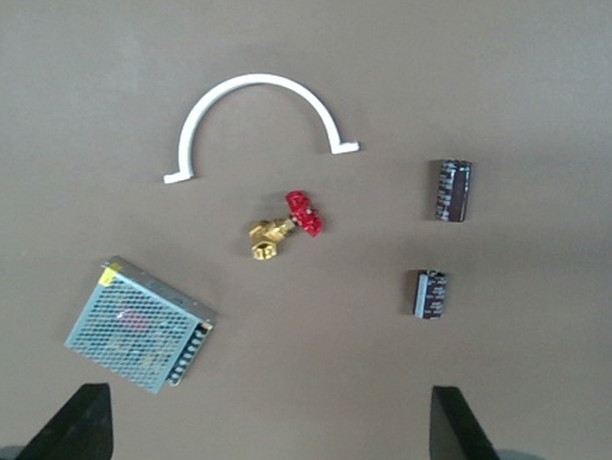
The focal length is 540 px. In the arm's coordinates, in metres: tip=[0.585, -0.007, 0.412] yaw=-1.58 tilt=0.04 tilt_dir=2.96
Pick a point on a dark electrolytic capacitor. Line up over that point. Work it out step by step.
Dark electrolytic capacitor: pixel (454, 185)
Spot straight below the gripper: (297, 226)
Offset right in the image ≈ 0.158 m
Offset up in the image ≈ 0.036 m
Image right, in the arm's axes = (cos(yaw), sin(yaw)) = (cos(-1.58), sin(-1.58)) = (-0.009, -1.000)
Image up, in the arm's axes = (-sin(yaw), cos(yaw)) = (1.000, -0.009)
Move = offset right × image right + offset up × image up = 0.158 × (-0.009, -1.000) + 0.036 × (1.000, -0.009) = (0.035, -0.158) m
New position = tip + move = (0.585, -0.007) + (0.035, -0.158) = (0.620, -0.165) m
Length of the move = √(0.035² + (-0.158)²) = 0.162 m
Lined up to begin with (within 0.02 m)? 0.162 ≥ 0.02, so no
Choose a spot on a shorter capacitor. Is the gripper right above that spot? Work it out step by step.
Shorter capacitor: pixel (432, 281)
Spot straight below the gripper: (297, 226)
Offset right in the image ≈ 0.138 m
Offset up in the image ≈ -0.064 m
Image right, in the arm's axes = (cos(yaw), sin(yaw)) = (cos(-1.58), sin(-1.58)) = (-0.009, -1.000)
Image up, in the arm's axes = (-sin(yaw), cos(yaw)) = (1.000, -0.009)
Move = offset right × image right + offset up × image up = 0.138 × (-0.009, -1.000) + (-0.064) × (1.000, -0.009) = (-0.065, -0.137) m
New position = tip + move = (0.585, -0.007) + (-0.065, -0.137) = (0.520, -0.144) m
Length of the move = √((-0.065)² + (-0.137)²) = 0.152 m
Lined up (within 0.02 m)? 0.152 ≥ 0.02, so no
